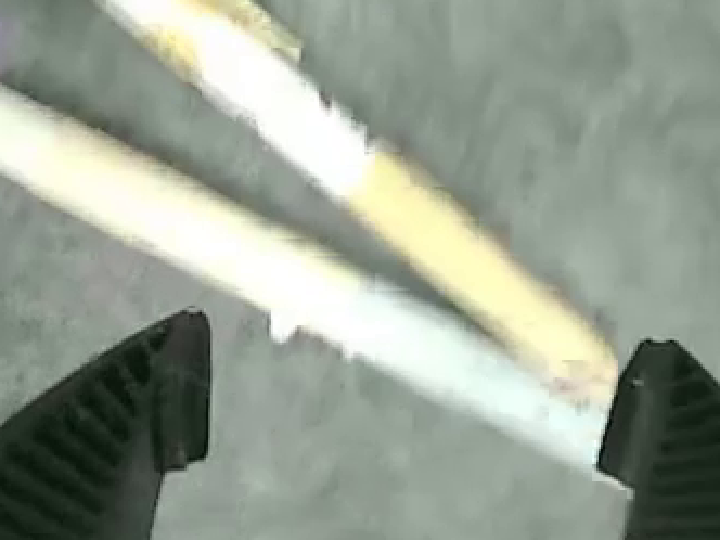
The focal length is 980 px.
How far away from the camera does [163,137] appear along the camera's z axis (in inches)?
6.44

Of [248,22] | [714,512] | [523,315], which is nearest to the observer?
[714,512]

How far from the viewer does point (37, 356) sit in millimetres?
179

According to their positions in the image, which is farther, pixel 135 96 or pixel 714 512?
pixel 135 96

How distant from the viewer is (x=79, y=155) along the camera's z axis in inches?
6.13

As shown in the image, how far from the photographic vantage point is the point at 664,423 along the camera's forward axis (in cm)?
11.1

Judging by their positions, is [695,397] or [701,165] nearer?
[695,397]

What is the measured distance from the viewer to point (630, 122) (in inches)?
6.63

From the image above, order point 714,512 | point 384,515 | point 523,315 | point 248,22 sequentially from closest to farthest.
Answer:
point 714,512
point 248,22
point 523,315
point 384,515

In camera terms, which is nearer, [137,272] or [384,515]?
[137,272]

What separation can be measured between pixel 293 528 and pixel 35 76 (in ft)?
0.33

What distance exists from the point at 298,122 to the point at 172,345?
5.3 cm

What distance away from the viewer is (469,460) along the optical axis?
19.5cm

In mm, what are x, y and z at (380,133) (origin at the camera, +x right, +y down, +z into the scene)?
(4, -23, 166)

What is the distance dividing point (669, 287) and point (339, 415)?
6.5 centimetres

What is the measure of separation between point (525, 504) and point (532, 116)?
7.9 cm

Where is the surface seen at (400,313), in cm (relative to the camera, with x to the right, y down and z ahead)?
(0.7, 0.7, 17.1)

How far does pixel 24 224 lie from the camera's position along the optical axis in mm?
168

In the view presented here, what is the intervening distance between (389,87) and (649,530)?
8.9 centimetres

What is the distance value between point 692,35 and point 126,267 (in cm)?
10.4

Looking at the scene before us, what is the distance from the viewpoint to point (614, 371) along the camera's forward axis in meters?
0.18

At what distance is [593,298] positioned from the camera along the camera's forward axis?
0.596ft

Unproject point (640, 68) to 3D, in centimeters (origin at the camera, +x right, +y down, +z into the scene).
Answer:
(4.7, -3.4, 16.5)
